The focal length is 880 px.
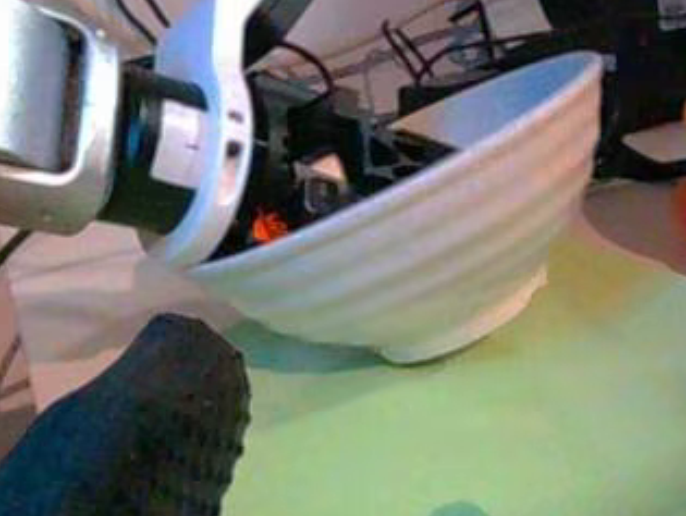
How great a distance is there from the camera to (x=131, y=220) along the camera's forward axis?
28.1 cm

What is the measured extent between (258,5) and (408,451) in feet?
0.493

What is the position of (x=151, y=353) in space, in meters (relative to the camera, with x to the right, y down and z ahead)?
(-0.019, 0.010, 0.092)

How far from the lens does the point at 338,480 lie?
9.40 inches

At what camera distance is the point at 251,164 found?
0.276 meters

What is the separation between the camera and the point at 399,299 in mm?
263

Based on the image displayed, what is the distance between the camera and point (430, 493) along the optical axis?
0.738ft

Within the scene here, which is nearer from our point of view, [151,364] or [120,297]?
[151,364]

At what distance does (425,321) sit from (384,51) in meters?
0.542

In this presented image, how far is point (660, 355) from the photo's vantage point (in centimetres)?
26.8

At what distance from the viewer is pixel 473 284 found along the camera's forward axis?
0.267 metres

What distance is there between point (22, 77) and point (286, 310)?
9.6 centimetres

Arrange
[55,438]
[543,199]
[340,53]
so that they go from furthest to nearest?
[340,53], [543,199], [55,438]

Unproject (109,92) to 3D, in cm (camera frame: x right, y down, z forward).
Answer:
(-6.5, -4.6, 26.1)

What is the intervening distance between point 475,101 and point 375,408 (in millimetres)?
147

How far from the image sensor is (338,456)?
0.823ft

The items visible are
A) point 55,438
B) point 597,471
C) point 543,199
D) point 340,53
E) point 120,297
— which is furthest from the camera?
point 340,53

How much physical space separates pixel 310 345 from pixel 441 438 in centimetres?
9.0

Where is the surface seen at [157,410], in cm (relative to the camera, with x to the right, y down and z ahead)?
(-1.6, 1.4, 8.1)

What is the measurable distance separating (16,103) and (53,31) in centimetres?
2.5

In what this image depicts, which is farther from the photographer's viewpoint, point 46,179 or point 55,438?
point 46,179

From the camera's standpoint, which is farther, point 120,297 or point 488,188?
point 120,297

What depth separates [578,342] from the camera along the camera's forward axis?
0.945ft
